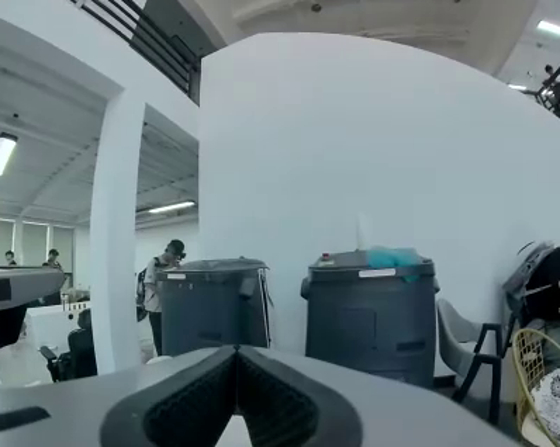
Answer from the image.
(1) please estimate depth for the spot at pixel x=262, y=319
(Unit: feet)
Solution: Roughly 3.8 feet
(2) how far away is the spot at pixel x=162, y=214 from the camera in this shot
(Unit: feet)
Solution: Roughly 15.9 feet
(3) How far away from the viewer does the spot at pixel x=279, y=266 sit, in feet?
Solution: Roughly 5.5 feet
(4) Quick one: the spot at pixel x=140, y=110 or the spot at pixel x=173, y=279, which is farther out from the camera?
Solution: The spot at pixel x=140, y=110
